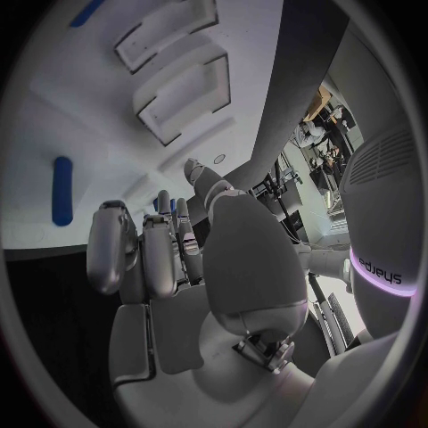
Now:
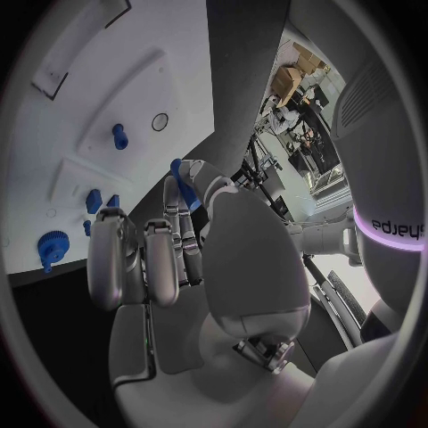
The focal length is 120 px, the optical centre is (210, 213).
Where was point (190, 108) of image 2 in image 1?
[239, 148]
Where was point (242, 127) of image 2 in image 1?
[272, 154]
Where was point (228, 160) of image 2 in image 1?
[255, 176]
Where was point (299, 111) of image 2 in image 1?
[325, 128]
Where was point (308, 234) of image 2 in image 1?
[314, 255]
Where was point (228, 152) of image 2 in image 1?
[256, 171]
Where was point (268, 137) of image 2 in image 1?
[292, 149]
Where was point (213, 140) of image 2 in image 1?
[247, 164]
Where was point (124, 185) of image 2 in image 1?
[179, 193]
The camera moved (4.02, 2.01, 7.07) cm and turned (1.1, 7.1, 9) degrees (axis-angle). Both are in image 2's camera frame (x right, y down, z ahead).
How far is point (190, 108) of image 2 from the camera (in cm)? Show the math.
Match in image 1: (239, 148)
Lens distortion: too large to triangulate
Depth by eye ~ 14.1 cm
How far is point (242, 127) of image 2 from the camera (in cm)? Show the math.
Match in image 1: (272, 154)
Lens distortion: too large to triangulate
Depth by eye ~ 29.8 cm
